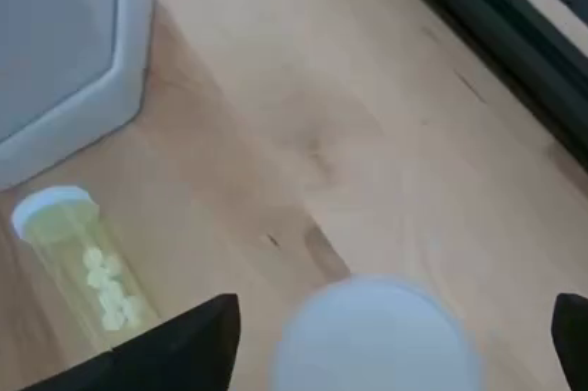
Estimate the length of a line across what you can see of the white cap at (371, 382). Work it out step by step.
Real span: about 4.3 cm
Opposite edges: (272, 382), (481, 382)
Span in pixels = 481 - 272 = 209 px
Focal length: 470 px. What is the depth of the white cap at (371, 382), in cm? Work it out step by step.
Distance = focal length * real span / span in pixels = 470 * 4.3 / 209 = 9.7 cm
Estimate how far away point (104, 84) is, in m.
0.17
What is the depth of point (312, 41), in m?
0.20
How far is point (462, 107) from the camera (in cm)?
18.5
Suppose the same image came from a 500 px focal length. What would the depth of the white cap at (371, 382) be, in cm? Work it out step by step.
Distance = focal length * real span / span in pixels = 500 * 4.3 / 209 = 10.3 cm
